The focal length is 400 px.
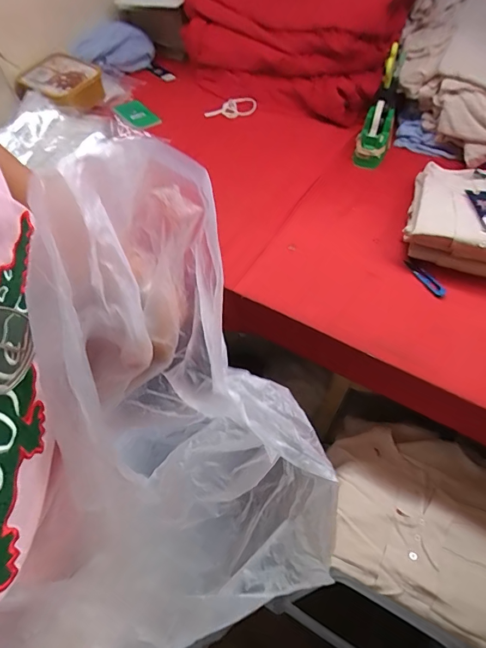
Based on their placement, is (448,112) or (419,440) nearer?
(419,440)

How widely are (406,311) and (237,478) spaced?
0.572 meters

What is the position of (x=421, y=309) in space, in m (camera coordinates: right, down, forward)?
(0.330, -0.028, 0.737)

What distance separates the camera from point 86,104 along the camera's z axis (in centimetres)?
104.0

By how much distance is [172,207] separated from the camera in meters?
0.258

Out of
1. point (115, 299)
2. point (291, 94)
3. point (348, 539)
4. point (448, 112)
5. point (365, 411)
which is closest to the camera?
point (115, 299)

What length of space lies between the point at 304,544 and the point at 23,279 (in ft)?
0.828

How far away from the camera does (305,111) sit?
1.149 metres

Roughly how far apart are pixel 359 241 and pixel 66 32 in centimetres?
100.2

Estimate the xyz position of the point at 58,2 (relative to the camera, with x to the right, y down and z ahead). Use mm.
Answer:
(-493, -858, 1065)

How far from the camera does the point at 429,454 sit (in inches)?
28.90

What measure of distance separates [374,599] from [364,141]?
3.163 feet

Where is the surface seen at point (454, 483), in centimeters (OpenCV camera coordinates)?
(37.5, 28.4, 71.0)

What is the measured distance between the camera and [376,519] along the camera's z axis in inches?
26.63

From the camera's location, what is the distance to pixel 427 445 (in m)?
0.743

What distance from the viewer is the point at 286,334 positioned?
2.387ft

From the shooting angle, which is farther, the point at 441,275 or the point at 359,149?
the point at 359,149

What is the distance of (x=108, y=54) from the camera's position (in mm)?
1210

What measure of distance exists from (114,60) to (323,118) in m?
0.663

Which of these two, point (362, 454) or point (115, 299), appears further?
point (362, 454)

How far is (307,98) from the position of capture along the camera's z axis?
1097 millimetres

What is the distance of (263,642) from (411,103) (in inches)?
59.68

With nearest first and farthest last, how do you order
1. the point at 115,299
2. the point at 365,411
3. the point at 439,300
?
the point at 115,299
the point at 439,300
the point at 365,411
